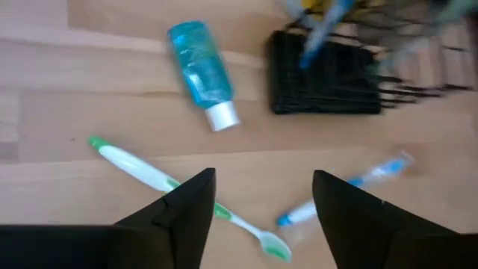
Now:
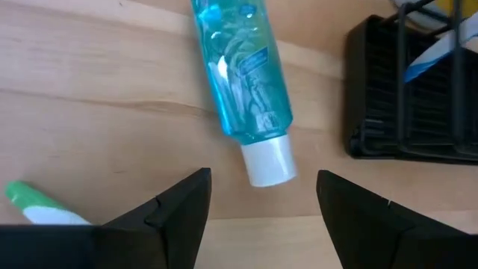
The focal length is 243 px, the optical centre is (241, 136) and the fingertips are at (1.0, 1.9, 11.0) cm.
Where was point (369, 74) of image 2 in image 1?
[279, 64]
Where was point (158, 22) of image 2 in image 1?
[151, 47]
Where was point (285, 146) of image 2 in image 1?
[229, 106]
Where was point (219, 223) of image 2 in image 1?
[197, 155]
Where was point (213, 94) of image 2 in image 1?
[188, 84]
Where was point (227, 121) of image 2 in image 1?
[196, 96]
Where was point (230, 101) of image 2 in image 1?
[196, 86]
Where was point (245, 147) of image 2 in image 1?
[207, 110]
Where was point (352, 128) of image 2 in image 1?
[275, 97]
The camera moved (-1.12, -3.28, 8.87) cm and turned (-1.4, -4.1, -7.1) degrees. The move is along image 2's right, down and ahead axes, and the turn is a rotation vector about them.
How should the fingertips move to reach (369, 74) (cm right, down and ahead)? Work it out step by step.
In image 1: (279, 64)
Lens distortion: small
Without the rotation = (279, 64) rotated by (1.4, 4.1, 7.1) degrees = (307, 63)
Parallax in x = 307 - 369 = -62 px
Pixels from centre = 307 - 241 = 66 px
Depth = (focal length · move right - pixels from centre · move ahead) / parallax = (243 · (-1.12) - 66 · 8.87) / (-62) = (-272.16 - 585.42) / (-62) = -857.58 / (-62) = 13.8 cm
Right of the camera ≈ 7.4 cm
Down from the camera ≈ -3.6 cm
From the fingertips = (right, down, depth) - fingertips = (7.4, -3.6, 13.8) - (1.0, 1.9, 11.0) = (6.4, -5.5, 2.8) cm
If I closed now, would that point be between the fingertips? no
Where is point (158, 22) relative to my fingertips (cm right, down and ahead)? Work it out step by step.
In image 1: (151, 47)
Lens distortion: small
Without the rotation = (151, 47) rotated by (1.4, 4.1, 7.1) degrees = (181, 33)
Parallax in x = 181 - 158 = 23 px
Pixels from centre = 181 - 241 = -60 px
Depth = (focal length · move right - pixels from centre · move ahead) / parallax = (243 · (-1.12) - (-60) · 8.87) / 23 = (-272.16 - (-532.2)) / 23 = 260.04 / 23 = 11.3 cm
Right of the camera = (x - centre x) · depth / focal length = (158 - 241) · 11.3 / 243 = -3.9 cm
Down from the camera = (y - centre y) · depth / focal length = (22 - 136) · 11.3 / 243 = -5.3 cm
From the fingertips = (right, down, depth) - fingertips = (-3.9, -5.3, 11.3) - (1.0, 1.9, 11.0) = (-4.9, -7.2, 0.3) cm
If I closed now, would that point be between the fingertips? no
